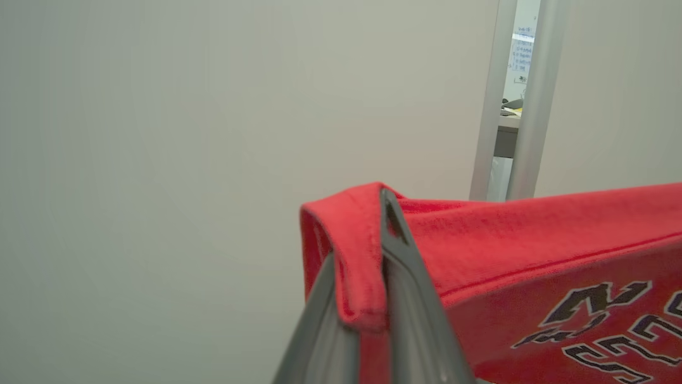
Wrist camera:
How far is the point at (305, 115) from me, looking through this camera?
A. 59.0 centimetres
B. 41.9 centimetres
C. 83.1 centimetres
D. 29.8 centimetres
B

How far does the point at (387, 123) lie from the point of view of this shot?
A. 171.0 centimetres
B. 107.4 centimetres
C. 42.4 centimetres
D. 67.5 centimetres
C

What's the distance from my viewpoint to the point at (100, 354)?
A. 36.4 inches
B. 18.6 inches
B

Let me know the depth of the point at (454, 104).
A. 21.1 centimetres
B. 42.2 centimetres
B

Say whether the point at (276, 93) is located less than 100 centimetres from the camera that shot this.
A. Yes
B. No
A

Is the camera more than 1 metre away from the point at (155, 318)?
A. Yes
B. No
B

